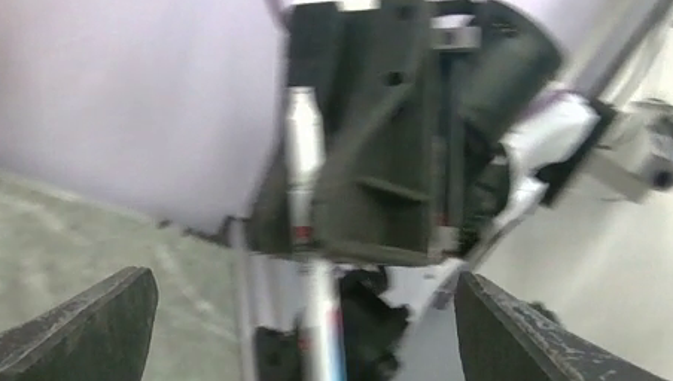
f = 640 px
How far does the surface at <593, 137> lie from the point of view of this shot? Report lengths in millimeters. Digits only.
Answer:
545
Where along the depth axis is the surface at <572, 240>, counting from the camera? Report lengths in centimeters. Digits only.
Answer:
118.7
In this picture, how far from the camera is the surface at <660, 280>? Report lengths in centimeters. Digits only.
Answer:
132.7
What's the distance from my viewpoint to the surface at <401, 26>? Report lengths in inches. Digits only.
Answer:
9.4
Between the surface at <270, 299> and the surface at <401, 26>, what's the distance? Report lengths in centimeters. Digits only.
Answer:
50.0
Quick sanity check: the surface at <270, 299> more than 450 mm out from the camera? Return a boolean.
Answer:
True
